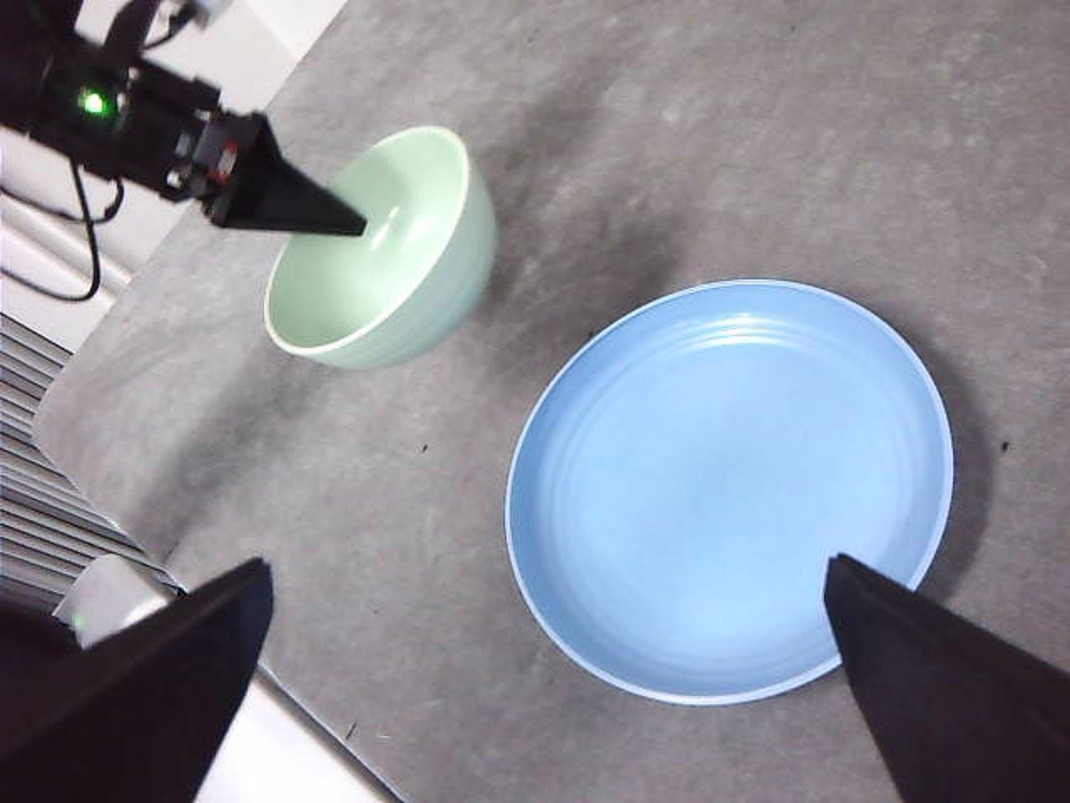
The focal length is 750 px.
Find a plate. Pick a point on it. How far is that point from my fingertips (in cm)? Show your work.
Where the fingertips would meet: pixel (554, 580), depth ≈ 12.3 cm
Plate: pixel (748, 430), depth ≈ 35.7 cm
Ahead = object depth - fingertip depth = 35.7 - 12.3 = 23.4 cm
Right of the fingertips ≈ 9.4 cm
Down from the fingertips ≈ -1.5 cm
Straight-line distance = sqrt(ahead^2 + right^2 + down^2) = sqrt(23.4^2 + 9.4^2 + (-1.5)^2) = 25.3 cm
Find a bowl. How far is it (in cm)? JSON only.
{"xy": [370, 300], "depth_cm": 42.9}
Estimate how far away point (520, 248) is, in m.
0.500
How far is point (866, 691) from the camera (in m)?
0.109
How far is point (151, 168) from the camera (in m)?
0.359
